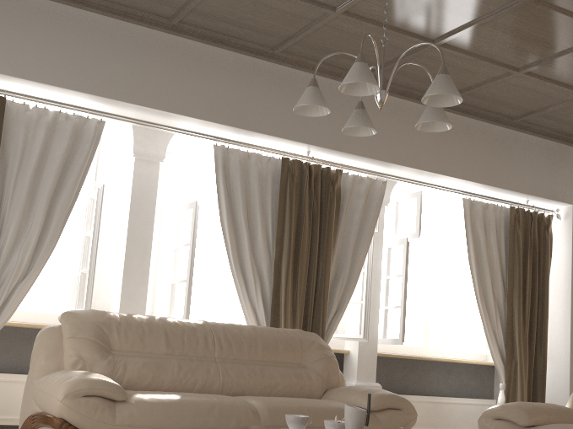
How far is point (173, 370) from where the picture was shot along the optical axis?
4188 mm

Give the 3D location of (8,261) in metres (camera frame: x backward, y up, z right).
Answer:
(-4.67, -0.30, -1.77)

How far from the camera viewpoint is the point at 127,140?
5.61m

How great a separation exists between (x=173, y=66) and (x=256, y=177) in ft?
3.35

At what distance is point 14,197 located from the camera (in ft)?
15.4

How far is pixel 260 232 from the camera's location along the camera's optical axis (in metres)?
5.55

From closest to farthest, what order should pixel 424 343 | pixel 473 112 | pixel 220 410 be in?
1. pixel 220 410
2. pixel 473 112
3. pixel 424 343

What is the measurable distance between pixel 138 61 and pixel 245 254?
5.11 feet

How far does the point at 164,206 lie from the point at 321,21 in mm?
2063

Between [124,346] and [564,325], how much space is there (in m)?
4.44

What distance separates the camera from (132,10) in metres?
4.94

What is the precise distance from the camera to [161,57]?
16.9 ft

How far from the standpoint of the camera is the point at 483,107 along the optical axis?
6408 mm

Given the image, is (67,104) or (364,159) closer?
(67,104)

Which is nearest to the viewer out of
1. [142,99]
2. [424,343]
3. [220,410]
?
[220,410]

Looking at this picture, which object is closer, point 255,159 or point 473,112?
point 255,159

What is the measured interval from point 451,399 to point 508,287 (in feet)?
4.07

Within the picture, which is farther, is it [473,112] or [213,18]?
[473,112]

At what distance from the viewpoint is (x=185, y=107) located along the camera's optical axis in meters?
5.19

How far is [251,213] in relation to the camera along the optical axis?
559cm

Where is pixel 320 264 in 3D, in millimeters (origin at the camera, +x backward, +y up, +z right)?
(-5732, -382, 257)

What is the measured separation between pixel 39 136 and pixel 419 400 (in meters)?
4.16

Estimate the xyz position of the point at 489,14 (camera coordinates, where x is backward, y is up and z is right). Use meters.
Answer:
(-4.74, 1.23, 1.25)
